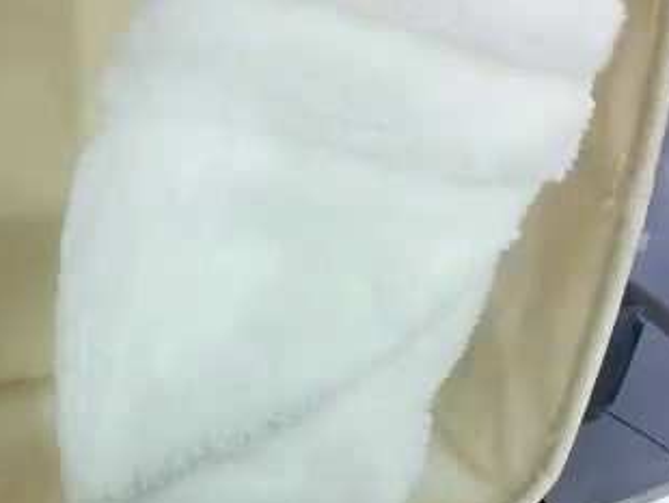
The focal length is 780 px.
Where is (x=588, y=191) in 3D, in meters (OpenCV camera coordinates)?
(0.088, -0.022, 0.261)

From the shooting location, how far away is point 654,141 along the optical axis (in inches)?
9.47

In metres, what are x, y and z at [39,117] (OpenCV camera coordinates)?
(-0.102, -0.050, 0.260)

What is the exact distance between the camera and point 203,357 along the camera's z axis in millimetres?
112

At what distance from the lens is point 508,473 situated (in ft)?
0.995

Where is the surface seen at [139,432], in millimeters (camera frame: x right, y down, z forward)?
(-29, 27, 113)

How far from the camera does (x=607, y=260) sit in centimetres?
26.0

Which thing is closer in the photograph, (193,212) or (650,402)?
(193,212)

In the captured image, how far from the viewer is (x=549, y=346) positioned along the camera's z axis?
282 millimetres

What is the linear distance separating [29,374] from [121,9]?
0.150m

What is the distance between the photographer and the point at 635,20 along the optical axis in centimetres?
23.4

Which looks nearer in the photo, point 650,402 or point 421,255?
point 421,255

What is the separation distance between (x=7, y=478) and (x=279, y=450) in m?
0.190

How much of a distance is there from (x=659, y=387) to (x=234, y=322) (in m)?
2.193

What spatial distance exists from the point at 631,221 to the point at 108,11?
0.190m

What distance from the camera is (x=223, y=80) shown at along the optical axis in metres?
0.111

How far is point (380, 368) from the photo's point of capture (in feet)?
0.374

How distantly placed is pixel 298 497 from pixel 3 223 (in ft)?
0.665

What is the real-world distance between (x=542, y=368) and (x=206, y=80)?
8.28 inches

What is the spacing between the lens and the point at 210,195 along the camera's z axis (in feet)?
0.365
